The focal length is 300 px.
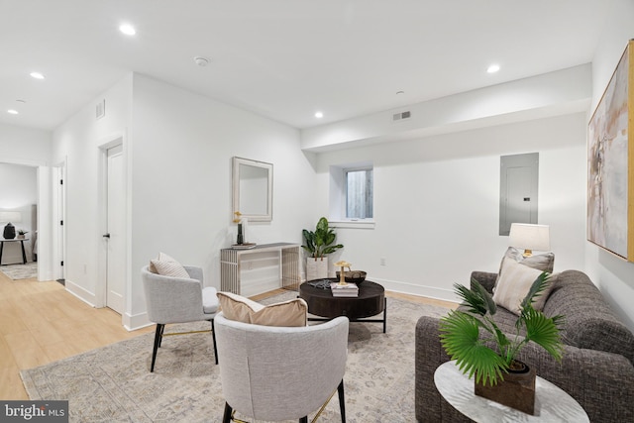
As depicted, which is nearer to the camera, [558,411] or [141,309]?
[558,411]

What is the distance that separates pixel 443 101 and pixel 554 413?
11.6 feet

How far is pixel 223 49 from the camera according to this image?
2.70 metres

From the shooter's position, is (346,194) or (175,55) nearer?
(175,55)

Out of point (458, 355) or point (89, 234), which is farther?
point (89, 234)

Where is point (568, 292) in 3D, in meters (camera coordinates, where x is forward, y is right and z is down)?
(1.83, 1.56, 0.50)

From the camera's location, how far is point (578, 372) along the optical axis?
3.92 ft

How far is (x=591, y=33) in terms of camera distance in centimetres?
242

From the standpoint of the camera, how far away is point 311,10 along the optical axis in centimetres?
218

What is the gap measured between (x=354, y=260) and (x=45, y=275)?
17.8ft

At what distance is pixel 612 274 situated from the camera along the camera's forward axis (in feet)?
6.40

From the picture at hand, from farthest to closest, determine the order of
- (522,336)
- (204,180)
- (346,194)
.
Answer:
1. (346,194)
2. (204,180)
3. (522,336)

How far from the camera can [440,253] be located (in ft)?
14.0

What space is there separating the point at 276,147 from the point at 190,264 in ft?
7.43

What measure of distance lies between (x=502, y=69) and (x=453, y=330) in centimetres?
307

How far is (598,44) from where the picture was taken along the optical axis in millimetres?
2504

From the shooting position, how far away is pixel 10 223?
688 centimetres

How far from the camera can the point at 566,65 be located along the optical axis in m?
2.95

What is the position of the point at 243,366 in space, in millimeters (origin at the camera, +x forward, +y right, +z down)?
(1258, -314, 657)

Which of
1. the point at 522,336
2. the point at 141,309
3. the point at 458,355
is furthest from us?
the point at 141,309

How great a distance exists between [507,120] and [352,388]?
3.47m

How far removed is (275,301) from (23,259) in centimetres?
680

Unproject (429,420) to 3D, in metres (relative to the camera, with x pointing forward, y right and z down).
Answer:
(1.56, 0.59, 1.11)
